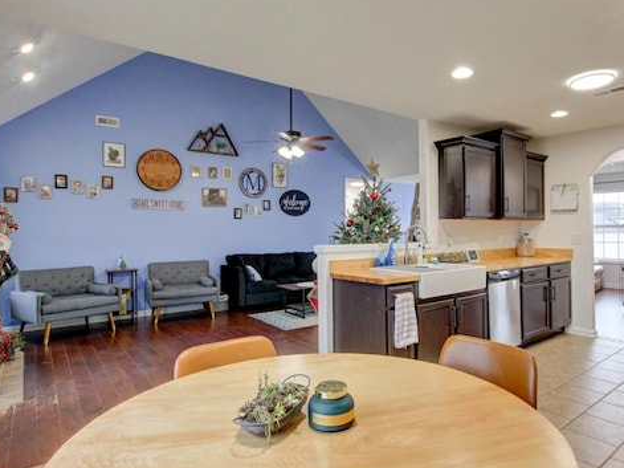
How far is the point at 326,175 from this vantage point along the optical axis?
26.2 feet

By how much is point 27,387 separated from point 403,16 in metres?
3.93

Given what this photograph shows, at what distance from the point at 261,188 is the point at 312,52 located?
462 cm

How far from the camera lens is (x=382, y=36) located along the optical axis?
2.41m

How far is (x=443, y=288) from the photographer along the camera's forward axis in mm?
3195

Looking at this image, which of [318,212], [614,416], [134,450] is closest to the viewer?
[134,450]

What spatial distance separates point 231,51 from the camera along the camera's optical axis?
2643mm

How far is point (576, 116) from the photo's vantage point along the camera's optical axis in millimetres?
3974

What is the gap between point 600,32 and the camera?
7.36 feet

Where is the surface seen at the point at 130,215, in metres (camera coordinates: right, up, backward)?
(-2.56, 0.27, -6.11)

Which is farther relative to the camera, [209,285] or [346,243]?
[209,285]

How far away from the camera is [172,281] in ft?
20.5

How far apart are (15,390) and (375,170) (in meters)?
3.67

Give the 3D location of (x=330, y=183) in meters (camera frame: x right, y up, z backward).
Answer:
(0.39, 0.99, -8.03)

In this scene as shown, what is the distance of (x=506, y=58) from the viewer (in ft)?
8.73

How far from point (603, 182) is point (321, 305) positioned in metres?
7.60

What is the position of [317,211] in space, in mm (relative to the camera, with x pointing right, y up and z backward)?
(130, 435, -7856)

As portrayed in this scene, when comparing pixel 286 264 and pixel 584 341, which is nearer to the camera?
pixel 584 341

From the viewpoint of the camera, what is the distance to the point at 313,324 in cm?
550

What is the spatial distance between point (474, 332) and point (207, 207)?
4.62 metres

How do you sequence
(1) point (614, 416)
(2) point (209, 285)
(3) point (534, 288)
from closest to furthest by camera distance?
(1) point (614, 416)
(3) point (534, 288)
(2) point (209, 285)

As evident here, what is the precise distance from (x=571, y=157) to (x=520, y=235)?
115 cm

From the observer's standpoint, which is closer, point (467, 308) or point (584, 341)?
point (467, 308)
